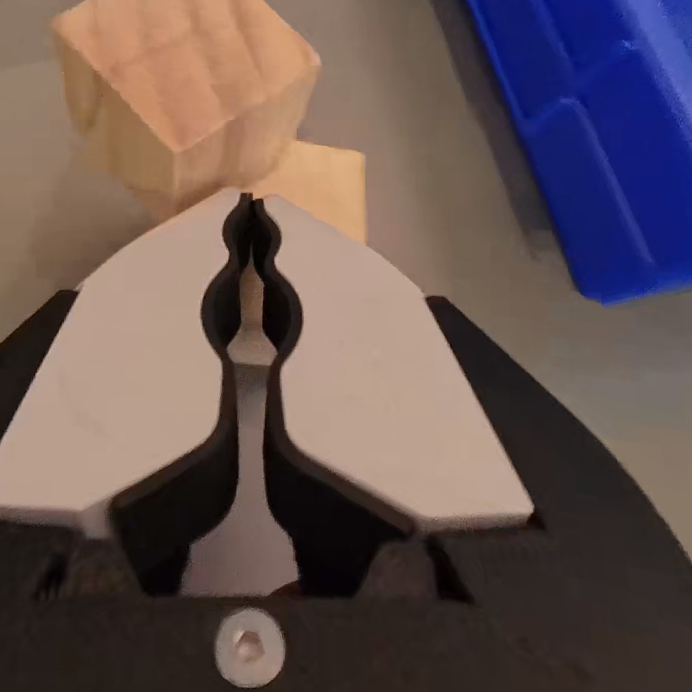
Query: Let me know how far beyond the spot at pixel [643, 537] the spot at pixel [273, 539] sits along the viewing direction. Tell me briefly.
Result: Just about 0.105 m.
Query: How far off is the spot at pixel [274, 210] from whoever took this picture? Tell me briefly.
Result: That's 0.114 m.
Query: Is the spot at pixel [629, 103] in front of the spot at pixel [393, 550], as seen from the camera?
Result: No.
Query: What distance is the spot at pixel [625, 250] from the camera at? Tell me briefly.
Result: It's roughly 0.190 m from the lens.
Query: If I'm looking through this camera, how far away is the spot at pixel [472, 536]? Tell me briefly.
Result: I'd estimate 0.072 m.
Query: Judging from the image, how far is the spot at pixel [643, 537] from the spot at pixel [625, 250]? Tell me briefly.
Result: ~0.136 m
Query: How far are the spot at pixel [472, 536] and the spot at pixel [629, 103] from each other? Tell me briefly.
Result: Approximately 0.152 m.
